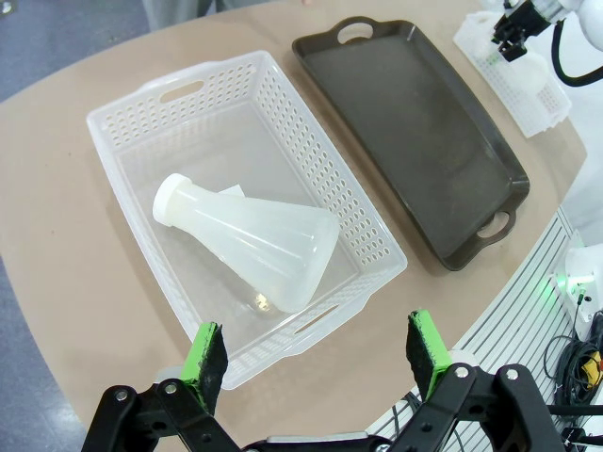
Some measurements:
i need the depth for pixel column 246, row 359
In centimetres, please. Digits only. 30
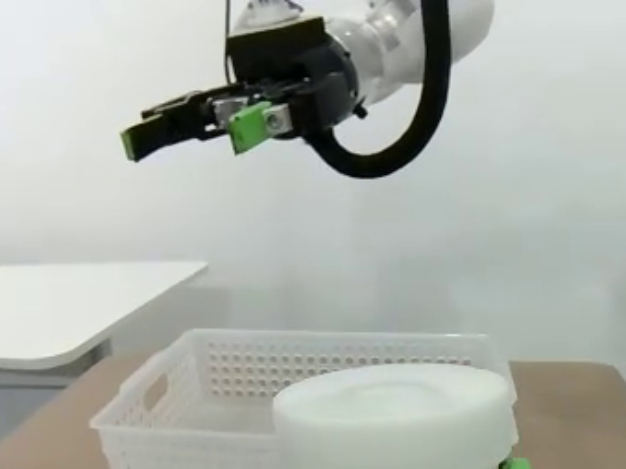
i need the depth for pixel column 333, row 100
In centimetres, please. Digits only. 46
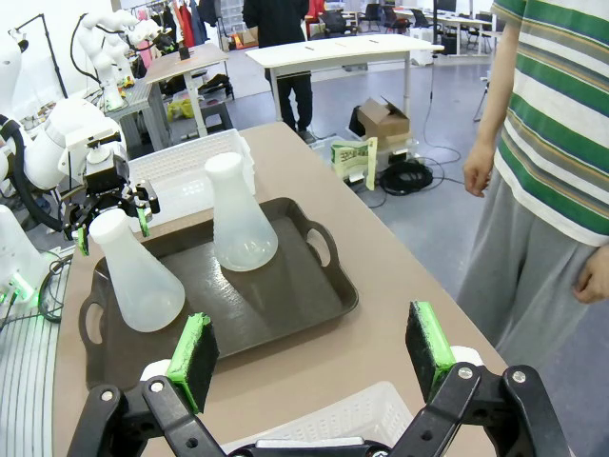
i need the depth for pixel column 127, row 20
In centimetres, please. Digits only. 182
